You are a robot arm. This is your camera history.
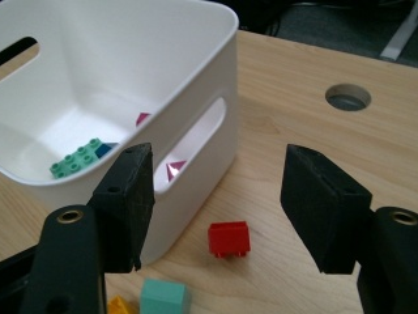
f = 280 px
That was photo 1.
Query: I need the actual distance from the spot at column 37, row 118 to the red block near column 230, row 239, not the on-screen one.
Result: Going straight from the spot at column 37, row 118 to the red block near column 230, row 239 covers 0.287 metres.
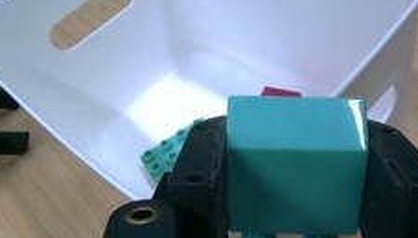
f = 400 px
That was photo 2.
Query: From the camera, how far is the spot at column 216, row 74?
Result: The z-distance from the camera to the spot at column 216, row 74 is 0.399 metres.
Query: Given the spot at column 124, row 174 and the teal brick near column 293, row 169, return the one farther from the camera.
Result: In this photo, of the spot at column 124, row 174 and the teal brick near column 293, row 169, the more distant one is the spot at column 124, row 174.
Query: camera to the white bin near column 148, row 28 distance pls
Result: The distance between the lens and the white bin near column 148, row 28 is 0.387 metres.
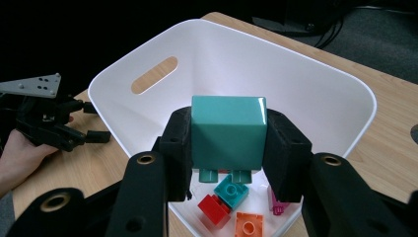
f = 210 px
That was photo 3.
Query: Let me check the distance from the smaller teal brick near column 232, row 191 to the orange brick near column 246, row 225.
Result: The actual distance between the smaller teal brick near column 232, row 191 and the orange brick near column 246, row 225 is close to 0.044 metres.
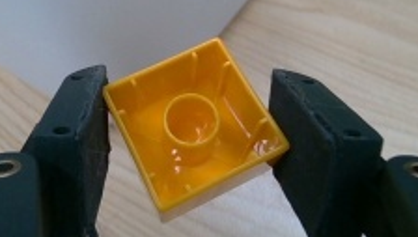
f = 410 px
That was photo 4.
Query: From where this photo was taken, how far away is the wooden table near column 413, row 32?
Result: The camera depth at the wooden table near column 413, row 32 is 0.244 metres.
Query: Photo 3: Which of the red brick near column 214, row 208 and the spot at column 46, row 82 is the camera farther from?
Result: Of the red brick near column 214, row 208 and the spot at column 46, row 82, the one with the larger depth is the spot at column 46, row 82.
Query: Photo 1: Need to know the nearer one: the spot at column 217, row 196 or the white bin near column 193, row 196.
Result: In the depth comparison of the spot at column 217, row 196 and the white bin near column 193, row 196, the closer one is the white bin near column 193, row 196.
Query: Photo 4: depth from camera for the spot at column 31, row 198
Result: The camera sees the spot at column 31, row 198 at a depth of 0.062 metres.
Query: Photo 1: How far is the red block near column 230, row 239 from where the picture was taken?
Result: The camera's distance to the red block near column 230, row 239 comes out to 0.219 metres.
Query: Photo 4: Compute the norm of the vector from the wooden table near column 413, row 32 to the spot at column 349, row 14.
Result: Taking depth into account, the wooden table near column 413, row 32 and the spot at column 349, row 14 are 0.035 metres apart.
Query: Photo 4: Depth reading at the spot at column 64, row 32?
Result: The camera is separated from the spot at column 64, row 32 by 0.137 metres.
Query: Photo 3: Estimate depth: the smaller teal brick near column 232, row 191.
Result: Seen from the camera, the smaller teal brick near column 232, row 191 lies at a depth of 0.272 metres.
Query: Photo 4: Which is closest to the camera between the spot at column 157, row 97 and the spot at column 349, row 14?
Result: Between the spot at column 157, row 97 and the spot at column 349, row 14, the one that comes first in depth is the spot at column 157, row 97.
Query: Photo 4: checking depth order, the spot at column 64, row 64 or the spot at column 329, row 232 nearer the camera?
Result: Of the spot at column 64, row 64 and the spot at column 329, row 232, the shallower in depth is the spot at column 329, row 232.
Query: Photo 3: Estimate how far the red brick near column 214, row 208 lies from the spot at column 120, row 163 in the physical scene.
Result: The distance of the spot at column 120, row 163 from the red brick near column 214, row 208 is about 0.188 metres.
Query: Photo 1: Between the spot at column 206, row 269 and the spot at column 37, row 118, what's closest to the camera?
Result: Looking at the spot at column 206, row 269 and the spot at column 37, row 118, the camera sits closer to the spot at column 206, row 269.
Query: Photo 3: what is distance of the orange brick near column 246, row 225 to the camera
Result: The orange brick near column 246, row 225 appears at a camera distance of 0.243 metres.
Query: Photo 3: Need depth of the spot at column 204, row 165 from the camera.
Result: The distance from the camera to the spot at column 204, row 165 is 0.102 metres.
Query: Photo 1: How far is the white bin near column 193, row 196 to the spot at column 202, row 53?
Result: As the crow flies, the white bin near column 193, row 196 to the spot at column 202, row 53 is 0.126 metres.
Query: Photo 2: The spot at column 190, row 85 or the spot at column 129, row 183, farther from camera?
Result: From the camera's viewpoint, the farther of the spot at column 190, row 85 and the spot at column 129, row 183 is the spot at column 190, row 85.
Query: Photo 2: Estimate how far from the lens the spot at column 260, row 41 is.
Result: The spot at column 260, row 41 lies at roughly 0.357 metres from the camera.
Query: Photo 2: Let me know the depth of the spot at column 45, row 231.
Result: The spot at column 45, row 231 is at a depth of 0.349 metres.
